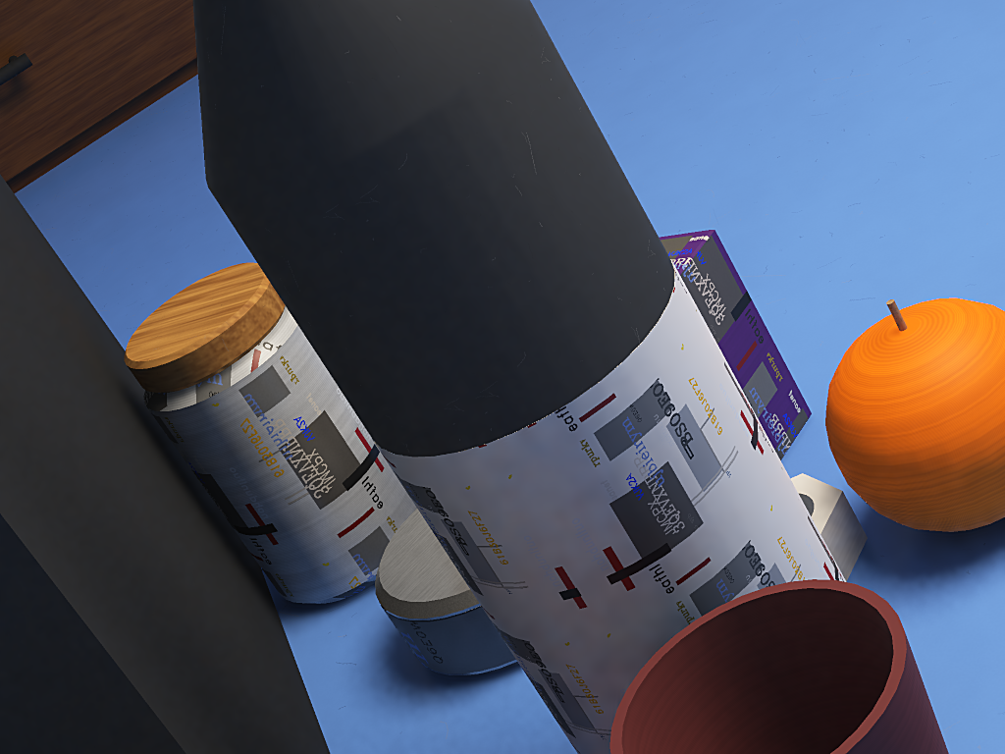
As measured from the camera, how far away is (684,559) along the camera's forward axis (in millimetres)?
478

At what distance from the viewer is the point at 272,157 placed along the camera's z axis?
43.2cm

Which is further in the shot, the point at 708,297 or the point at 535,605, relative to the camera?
the point at 708,297

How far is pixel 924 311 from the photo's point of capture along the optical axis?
0.589m

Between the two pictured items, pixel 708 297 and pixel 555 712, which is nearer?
pixel 555 712

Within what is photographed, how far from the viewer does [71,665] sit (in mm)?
438

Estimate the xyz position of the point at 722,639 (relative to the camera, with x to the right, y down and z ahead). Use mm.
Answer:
(53, 63, 471)

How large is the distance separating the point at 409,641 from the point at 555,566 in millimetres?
213

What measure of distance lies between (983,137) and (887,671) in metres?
0.412

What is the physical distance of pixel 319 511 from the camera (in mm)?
739

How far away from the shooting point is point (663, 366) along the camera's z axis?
46.7cm

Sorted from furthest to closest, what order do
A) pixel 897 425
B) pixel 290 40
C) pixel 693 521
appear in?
pixel 897 425, pixel 693 521, pixel 290 40

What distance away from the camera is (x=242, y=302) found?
2.355 ft

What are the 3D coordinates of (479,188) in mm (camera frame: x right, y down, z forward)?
(-5, -42, 433)

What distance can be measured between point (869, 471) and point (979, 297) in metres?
0.157

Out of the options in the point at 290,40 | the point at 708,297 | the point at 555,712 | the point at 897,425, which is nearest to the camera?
the point at 290,40

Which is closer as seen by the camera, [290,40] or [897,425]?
[290,40]

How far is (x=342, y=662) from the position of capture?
2.381 ft

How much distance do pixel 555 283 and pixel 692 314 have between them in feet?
0.170

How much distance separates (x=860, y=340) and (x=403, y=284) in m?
0.207

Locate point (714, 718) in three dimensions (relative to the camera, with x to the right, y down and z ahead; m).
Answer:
(0.051, 0.083, 0.473)

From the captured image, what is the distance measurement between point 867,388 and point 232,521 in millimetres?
281

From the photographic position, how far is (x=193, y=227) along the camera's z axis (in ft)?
4.136
